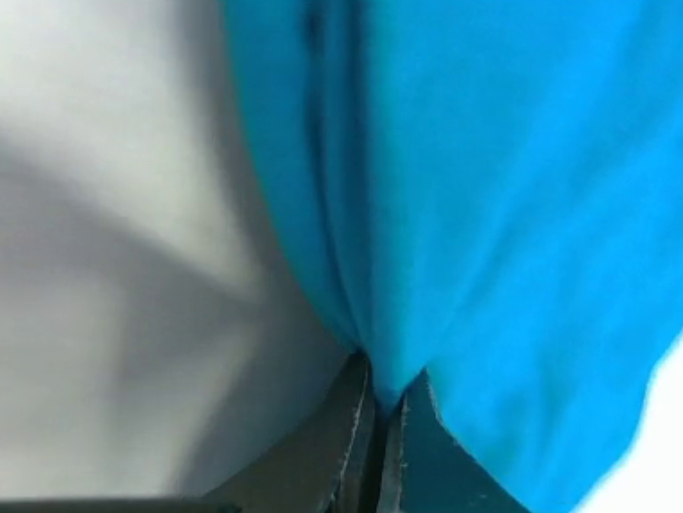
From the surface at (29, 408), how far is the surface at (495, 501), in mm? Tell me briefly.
Between the surface at (29, 408) and the surface at (495, 501), the distance is 100 mm.
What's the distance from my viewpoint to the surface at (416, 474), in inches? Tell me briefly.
The camera is separated from the surface at (416, 474) by 3.3 in.
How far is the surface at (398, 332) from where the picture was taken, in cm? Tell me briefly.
The range from the camera to the surface at (398, 332) is 15.2 cm.
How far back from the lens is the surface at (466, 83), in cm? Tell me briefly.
In this image, the depth of the surface at (466, 83) is roughly 15.6 cm.
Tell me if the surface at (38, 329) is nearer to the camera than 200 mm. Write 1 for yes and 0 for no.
1
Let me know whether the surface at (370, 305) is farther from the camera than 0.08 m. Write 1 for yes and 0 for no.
1
